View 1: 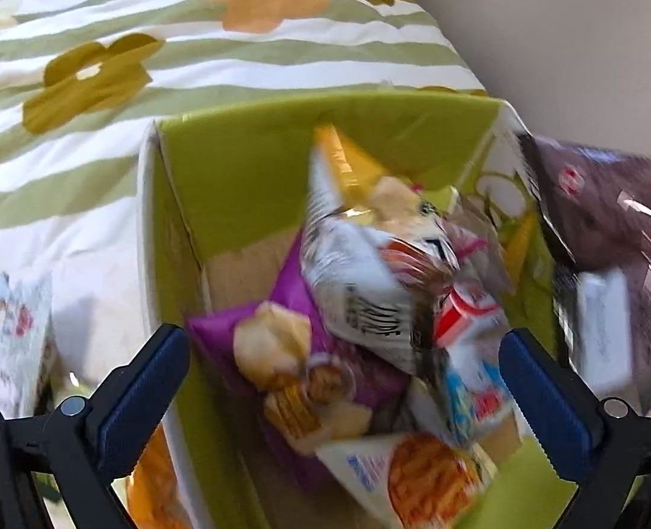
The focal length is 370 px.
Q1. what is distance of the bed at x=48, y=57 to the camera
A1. Approx. 488 mm.

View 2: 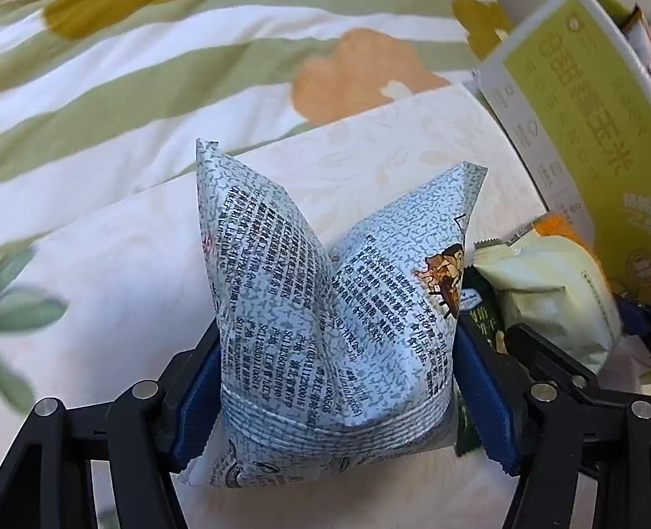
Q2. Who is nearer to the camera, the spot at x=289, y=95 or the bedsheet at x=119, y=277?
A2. The bedsheet at x=119, y=277.

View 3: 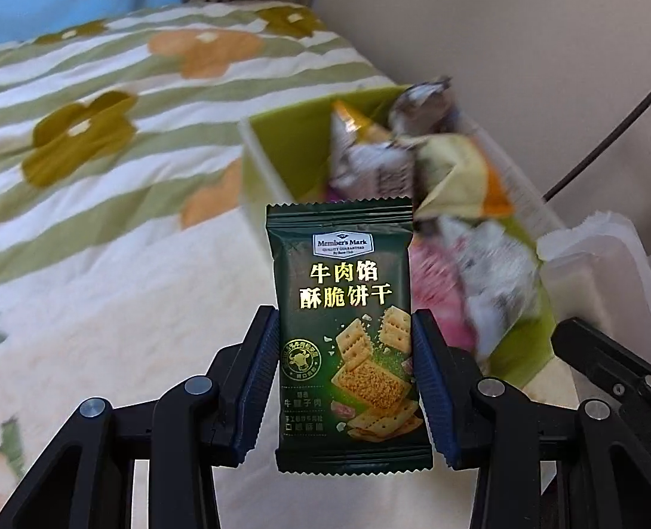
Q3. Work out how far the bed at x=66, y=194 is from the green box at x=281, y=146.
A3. Approx. 461 mm.

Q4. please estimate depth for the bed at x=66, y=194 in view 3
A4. Approx. 535 mm.

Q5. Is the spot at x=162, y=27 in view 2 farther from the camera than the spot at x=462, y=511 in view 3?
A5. Yep.

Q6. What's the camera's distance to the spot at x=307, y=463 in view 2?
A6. Approx. 93 mm.

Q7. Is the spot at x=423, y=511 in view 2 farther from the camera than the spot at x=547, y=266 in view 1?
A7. Nope.

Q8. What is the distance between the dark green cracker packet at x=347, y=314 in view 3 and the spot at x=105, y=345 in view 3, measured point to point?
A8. Approx. 288 mm.

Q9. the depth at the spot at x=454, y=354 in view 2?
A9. Approx. 102 mm.

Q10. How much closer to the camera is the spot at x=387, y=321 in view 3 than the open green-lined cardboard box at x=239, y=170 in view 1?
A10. 103 mm.

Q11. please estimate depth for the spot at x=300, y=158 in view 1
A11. Approx. 226 mm.

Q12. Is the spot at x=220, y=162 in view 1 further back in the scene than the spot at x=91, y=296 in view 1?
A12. Nope.

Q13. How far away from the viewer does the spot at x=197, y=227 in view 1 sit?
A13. Approx. 235 mm.

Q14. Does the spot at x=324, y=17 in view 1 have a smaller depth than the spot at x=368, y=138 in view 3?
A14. Nope.

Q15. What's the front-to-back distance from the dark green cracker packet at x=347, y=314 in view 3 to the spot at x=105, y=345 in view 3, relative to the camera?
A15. Approx. 184 mm.

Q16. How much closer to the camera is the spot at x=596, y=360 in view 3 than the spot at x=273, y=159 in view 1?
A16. 108 mm.

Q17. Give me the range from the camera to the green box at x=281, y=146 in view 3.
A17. Approx. 349 mm.

